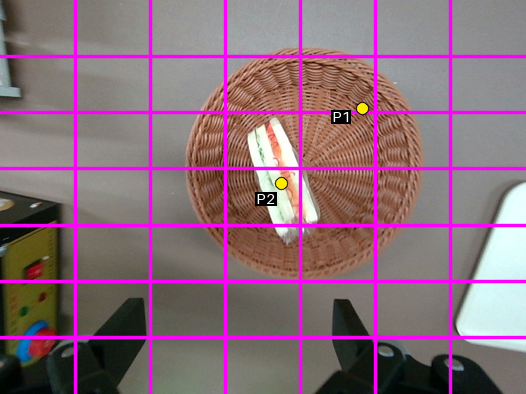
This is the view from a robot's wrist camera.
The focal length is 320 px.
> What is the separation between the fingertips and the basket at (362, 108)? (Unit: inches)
13.0
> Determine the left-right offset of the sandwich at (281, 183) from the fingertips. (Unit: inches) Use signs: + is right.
1.2
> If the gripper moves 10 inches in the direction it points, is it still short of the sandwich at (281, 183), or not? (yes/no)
No
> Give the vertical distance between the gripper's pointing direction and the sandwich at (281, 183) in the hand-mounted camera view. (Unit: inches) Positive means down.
-1.5
